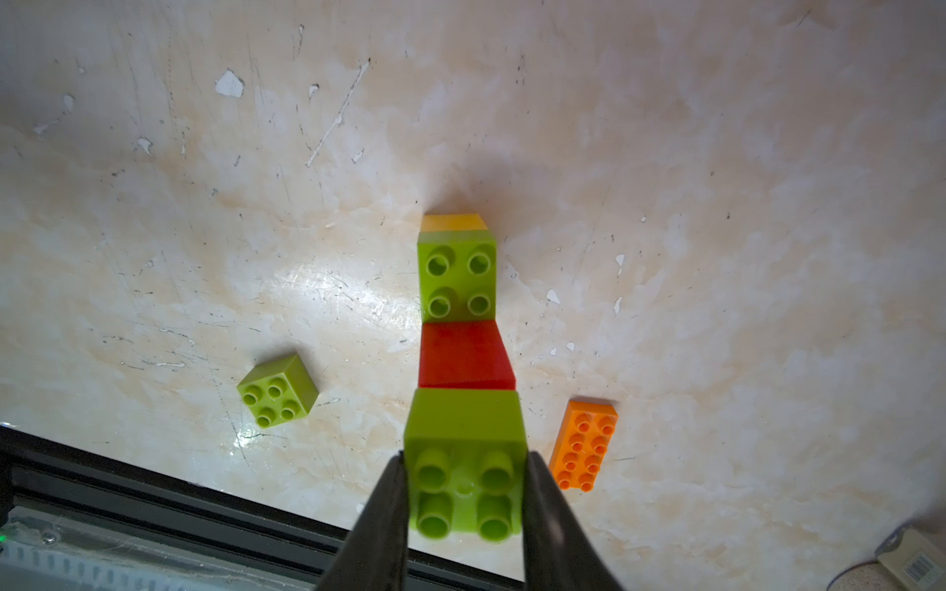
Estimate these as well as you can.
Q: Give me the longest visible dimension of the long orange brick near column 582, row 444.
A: Around 6.5cm long.
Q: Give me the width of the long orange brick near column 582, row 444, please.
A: Around 3.5cm, I'd say.
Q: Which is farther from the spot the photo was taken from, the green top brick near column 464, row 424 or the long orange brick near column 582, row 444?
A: The long orange brick is more distant.
